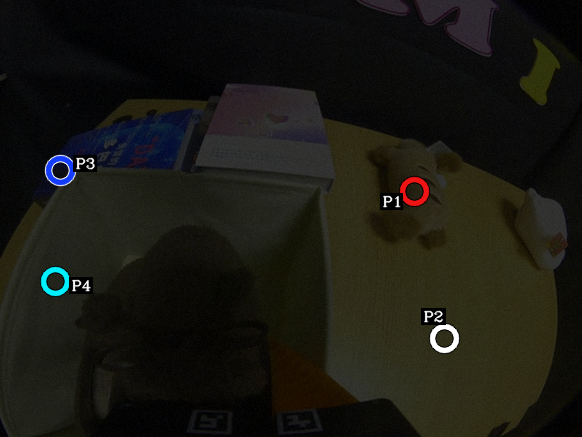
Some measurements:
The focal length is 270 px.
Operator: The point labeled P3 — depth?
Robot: 0.305 meters.
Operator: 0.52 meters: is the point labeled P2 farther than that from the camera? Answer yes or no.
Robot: No.
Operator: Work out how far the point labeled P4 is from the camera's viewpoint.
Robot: 0.137 meters.
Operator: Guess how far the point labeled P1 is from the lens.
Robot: 0.361 meters.
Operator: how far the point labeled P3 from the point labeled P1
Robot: 0.553 meters.
